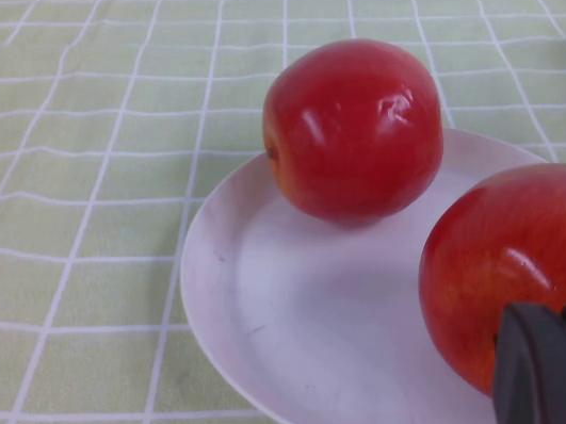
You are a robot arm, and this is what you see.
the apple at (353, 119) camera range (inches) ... 9.6
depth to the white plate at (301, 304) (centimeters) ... 27.1
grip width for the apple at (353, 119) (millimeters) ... 72
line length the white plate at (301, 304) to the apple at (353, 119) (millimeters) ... 81
